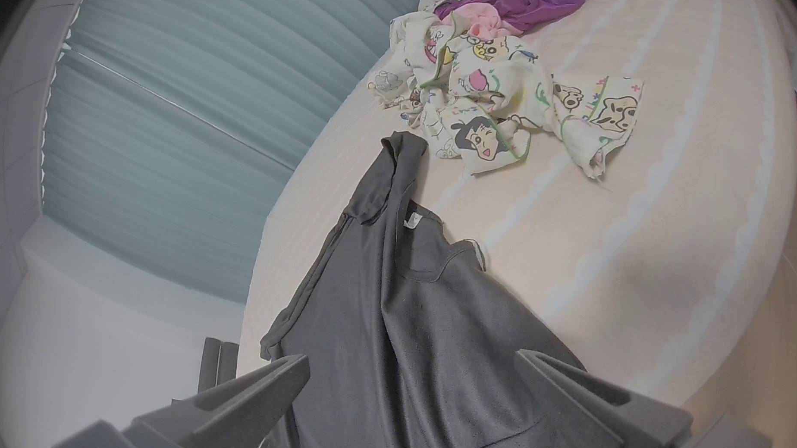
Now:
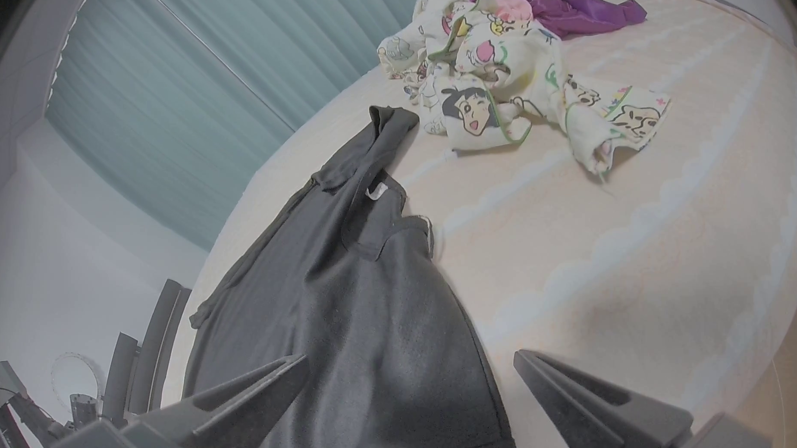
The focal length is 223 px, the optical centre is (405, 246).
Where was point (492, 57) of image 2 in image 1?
[486, 87]
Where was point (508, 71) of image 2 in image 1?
[503, 96]
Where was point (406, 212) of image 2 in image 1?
[450, 237]
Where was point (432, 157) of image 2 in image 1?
[452, 181]
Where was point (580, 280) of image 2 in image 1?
[598, 265]
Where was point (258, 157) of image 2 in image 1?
[265, 202]
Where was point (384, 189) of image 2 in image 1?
[419, 218]
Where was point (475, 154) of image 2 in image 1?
[490, 173]
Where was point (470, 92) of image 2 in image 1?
[476, 123]
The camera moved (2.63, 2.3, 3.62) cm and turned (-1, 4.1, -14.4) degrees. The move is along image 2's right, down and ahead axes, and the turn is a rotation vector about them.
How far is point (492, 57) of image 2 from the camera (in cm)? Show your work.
Same point in image 1: (486, 87)
Lens distortion: too large to triangulate
Estimated depth ≈ 13.6 cm
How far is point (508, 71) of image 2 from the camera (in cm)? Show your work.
Same point in image 1: (503, 96)
Lens distortion: too large to triangulate
Estimated depth ≈ 13.6 cm
